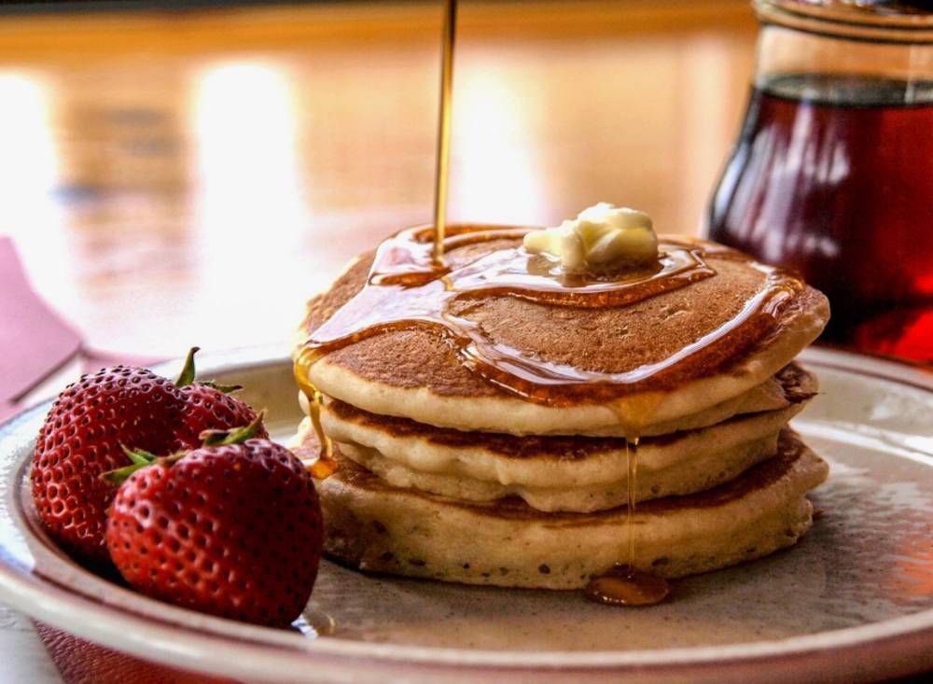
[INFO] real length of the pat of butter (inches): 1.2
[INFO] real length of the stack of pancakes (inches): 4.2
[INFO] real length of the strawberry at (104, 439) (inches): 1.7
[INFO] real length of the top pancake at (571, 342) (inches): 4.2
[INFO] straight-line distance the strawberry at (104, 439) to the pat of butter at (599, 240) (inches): 4.7
